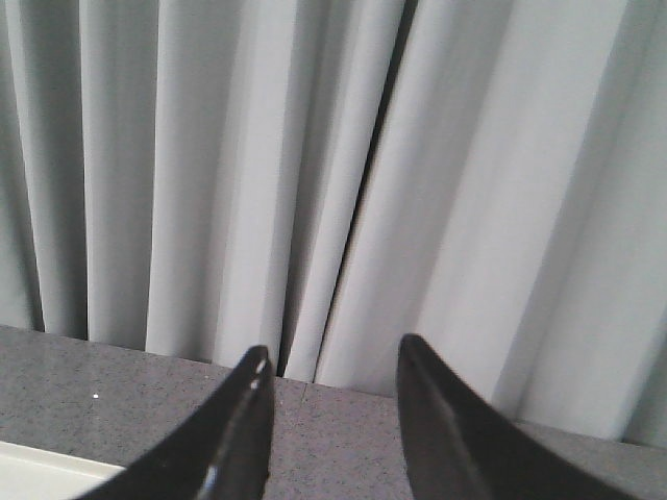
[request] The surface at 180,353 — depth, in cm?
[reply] 72.7 centimetres
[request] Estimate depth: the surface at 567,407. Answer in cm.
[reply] 70.8 centimetres
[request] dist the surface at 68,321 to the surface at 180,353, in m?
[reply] 0.170 metres
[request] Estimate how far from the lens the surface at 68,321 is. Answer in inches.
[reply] 29.1 inches
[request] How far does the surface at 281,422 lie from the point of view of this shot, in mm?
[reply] 625 millimetres
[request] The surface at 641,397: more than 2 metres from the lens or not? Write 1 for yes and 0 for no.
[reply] 0
